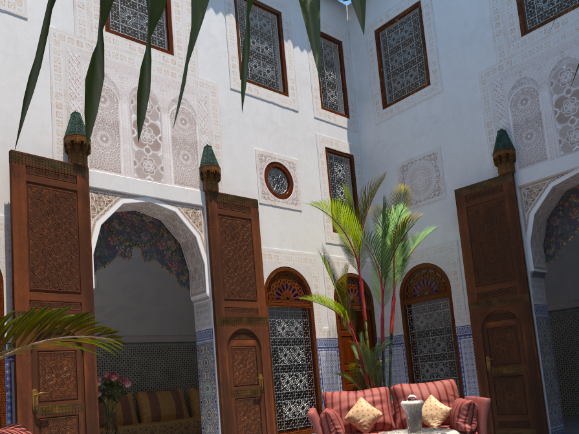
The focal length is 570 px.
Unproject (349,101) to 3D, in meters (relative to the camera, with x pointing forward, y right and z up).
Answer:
(7.00, 0.70, 1.33)

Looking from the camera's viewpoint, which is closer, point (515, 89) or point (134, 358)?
point (515, 89)

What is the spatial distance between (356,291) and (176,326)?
247cm

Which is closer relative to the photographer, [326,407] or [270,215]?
[326,407]

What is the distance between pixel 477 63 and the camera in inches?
234

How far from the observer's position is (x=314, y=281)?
5821 mm

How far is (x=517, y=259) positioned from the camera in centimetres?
520

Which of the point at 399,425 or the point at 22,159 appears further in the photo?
the point at 399,425

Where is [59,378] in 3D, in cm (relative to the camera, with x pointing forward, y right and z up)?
(379, -160, -111)

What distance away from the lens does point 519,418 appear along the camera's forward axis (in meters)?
4.92

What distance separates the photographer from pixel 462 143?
5.92 meters

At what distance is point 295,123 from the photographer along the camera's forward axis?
6.27 m

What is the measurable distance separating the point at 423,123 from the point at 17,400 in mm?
4774

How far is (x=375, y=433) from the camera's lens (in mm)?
4233

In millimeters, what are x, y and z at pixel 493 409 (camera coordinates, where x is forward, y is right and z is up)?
(5081, 1903, -1769)

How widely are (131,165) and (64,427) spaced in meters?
2.15

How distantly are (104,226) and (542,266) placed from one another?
3945 mm

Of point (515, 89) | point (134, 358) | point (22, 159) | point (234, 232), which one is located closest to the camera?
point (22, 159)

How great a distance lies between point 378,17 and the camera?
703 cm

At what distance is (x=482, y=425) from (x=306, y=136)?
3567mm

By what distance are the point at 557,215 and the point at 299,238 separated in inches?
96.0

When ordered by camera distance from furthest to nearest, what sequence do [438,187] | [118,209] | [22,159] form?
[438,187], [118,209], [22,159]

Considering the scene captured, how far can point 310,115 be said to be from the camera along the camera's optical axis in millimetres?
6467
